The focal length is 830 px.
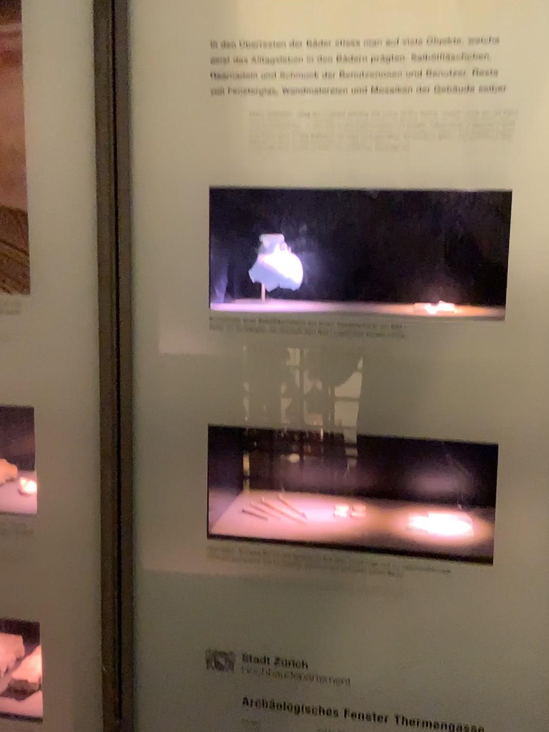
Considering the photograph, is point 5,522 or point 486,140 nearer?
point 486,140

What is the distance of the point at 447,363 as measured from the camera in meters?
1.00

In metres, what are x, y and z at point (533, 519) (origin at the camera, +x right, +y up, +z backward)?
(0.31, -0.18, -1.01)

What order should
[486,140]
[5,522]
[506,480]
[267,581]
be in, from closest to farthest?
[486,140] → [506,480] → [267,581] → [5,522]

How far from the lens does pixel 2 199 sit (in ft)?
3.58

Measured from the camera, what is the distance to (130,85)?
1.01 meters

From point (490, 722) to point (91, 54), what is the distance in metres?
0.97

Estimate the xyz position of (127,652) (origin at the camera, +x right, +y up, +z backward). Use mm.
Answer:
(-197, -383, -1141)

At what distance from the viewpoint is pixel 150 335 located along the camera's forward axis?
3.49ft

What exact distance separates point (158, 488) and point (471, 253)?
0.50 meters

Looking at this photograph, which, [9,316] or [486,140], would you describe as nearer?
[486,140]

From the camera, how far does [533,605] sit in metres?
1.02

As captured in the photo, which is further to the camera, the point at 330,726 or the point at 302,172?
the point at 330,726

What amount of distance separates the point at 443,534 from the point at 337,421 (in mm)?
223

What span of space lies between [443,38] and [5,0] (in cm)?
55

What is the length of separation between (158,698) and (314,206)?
0.69 metres

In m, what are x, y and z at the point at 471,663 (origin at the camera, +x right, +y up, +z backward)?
(0.25, -0.37, -1.05)

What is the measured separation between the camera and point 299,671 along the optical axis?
1104mm

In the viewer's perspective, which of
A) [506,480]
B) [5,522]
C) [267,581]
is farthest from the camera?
[5,522]

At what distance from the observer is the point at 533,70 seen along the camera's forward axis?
92 cm

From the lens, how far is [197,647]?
1126mm

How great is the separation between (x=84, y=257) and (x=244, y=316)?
0.23 meters

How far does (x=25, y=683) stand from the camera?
4.05 ft
